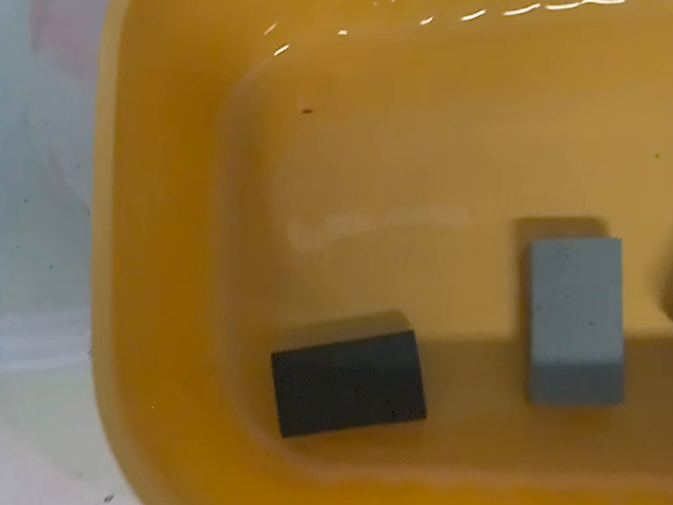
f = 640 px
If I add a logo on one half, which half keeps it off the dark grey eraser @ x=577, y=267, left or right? left
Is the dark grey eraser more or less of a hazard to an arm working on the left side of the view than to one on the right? less
